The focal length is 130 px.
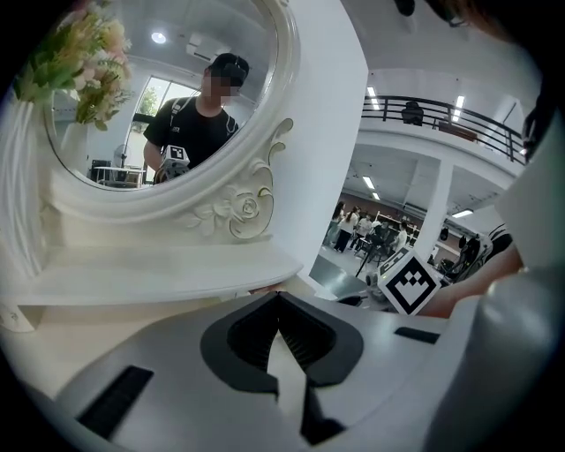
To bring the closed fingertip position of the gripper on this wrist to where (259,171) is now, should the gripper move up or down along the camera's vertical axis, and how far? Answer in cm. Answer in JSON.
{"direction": "up", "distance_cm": 17.1}

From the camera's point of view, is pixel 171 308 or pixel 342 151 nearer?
pixel 171 308

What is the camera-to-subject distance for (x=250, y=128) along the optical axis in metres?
0.22

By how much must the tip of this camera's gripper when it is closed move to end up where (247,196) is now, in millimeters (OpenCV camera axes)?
(-79, -116, 167)

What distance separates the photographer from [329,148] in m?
0.47

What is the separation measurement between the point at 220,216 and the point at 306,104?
1.314 feet

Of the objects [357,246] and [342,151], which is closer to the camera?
[342,151]

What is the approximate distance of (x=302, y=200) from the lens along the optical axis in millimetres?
472

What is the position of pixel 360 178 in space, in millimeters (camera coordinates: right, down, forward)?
(2543, -1496, 3757)

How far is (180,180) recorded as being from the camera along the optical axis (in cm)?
18.3

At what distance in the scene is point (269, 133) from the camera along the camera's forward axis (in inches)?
9.76

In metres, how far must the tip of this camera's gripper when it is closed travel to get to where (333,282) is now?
2.33

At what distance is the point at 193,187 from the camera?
0.646ft

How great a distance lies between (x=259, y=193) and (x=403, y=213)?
5831 millimetres

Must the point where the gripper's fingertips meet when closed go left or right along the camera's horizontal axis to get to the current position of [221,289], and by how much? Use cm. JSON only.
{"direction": "left", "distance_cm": 9.5}

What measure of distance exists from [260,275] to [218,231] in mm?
132

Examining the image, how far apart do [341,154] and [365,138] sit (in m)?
2.56

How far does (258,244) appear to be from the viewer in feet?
1.18

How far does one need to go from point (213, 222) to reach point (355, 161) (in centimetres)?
421.4

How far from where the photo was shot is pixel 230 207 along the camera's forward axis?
0.27 m

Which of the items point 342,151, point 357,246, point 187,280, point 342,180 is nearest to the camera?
point 187,280

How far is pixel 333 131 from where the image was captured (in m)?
0.45

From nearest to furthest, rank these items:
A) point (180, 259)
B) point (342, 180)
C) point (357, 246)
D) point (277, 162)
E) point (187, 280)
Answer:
point (187, 280)
point (180, 259)
point (277, 162)
point (342, 180)
point (357, 246)

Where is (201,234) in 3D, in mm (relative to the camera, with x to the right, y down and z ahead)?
(-163, 18, 250)

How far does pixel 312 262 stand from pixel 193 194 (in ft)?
2.41

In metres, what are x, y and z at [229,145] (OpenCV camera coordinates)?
(-0.096, -0.150, 0.217)

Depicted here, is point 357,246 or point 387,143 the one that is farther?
point 357,246
